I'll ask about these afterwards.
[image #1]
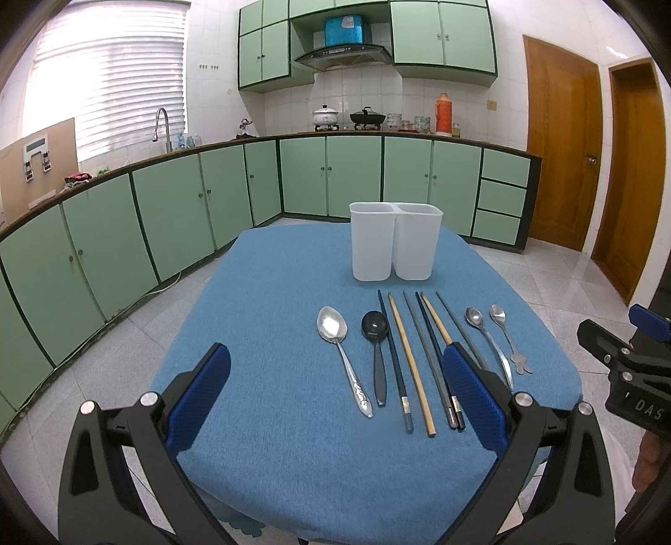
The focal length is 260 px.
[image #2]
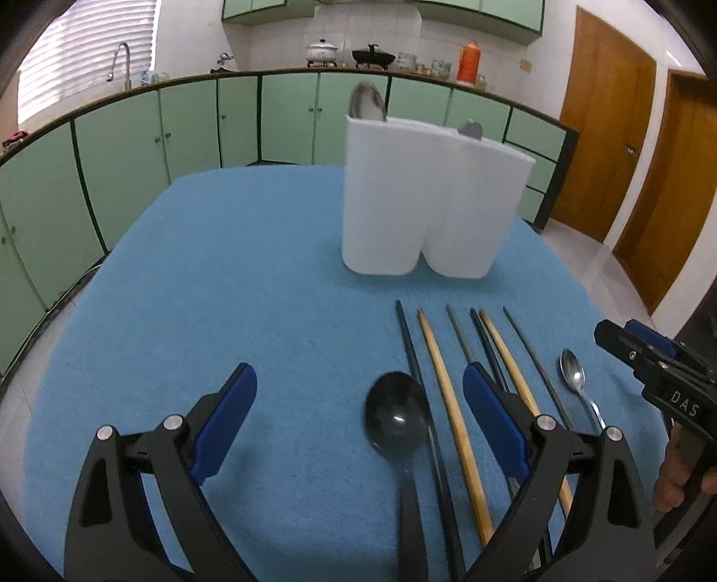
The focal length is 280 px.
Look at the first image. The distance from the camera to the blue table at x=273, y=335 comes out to 0.335 m.
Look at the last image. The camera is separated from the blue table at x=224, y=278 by 0.210 m.
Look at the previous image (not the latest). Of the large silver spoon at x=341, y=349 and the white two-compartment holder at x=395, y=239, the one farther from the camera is the white two-compartment holder.
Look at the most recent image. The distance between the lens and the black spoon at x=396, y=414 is 0.129 m.
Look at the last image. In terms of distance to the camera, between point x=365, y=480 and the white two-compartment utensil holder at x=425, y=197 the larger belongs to the white two-compartment utensil holder at x=425, y=197.
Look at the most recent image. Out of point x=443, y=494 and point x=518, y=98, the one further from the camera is point x=518, y=98.
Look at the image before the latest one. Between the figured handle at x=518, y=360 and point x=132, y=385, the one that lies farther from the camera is point x=132, y=385.
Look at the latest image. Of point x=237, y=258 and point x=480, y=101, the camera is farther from point x=480, y=101.
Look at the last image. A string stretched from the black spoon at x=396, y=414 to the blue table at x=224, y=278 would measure 0.172 m.
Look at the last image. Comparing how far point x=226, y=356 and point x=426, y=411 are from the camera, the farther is point x=226, y=356.
